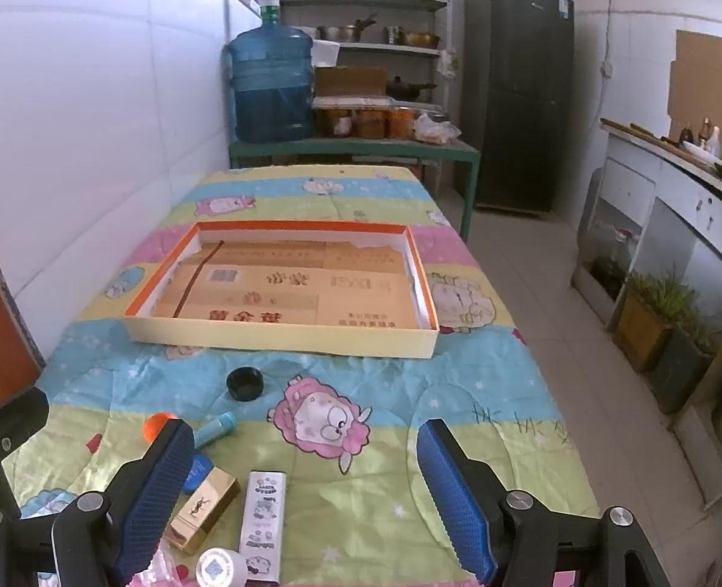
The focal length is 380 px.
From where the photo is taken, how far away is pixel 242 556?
16.9 centimetres

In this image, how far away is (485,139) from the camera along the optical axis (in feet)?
6.438

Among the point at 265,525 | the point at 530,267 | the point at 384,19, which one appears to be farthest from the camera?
the point at 384,19

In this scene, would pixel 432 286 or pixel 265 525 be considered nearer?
pixel 265 525

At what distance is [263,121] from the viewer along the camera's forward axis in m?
1.093

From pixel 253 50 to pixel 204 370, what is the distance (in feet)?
3.461

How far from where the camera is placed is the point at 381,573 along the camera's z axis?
0.178m

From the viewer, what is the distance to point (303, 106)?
1.106 meters

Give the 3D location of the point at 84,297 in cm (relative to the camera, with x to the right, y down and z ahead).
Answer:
(-34.1, -0.1, 37.8)

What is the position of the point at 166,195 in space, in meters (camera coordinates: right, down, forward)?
(-0.363, -0.195, 0.630)

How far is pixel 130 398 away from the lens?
26.7 cm

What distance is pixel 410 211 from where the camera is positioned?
0.657m

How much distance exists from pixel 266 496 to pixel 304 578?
0.194ft

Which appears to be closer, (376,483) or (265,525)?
(265,525)

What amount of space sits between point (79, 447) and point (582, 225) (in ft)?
6.721

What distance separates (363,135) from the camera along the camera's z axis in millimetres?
1178

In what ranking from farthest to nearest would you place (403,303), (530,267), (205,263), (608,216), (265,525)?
(530,267) > (608,216) > (205,263) > (403,303) > (265,525)

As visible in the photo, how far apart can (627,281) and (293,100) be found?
1.323m

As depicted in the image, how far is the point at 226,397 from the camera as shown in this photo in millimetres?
285

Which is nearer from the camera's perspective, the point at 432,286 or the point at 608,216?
the point at 432,286

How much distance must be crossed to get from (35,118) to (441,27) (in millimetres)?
2327

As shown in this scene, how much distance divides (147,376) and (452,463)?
29.1 centimetres

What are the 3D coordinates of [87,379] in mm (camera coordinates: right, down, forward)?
(-254, 77, 277)
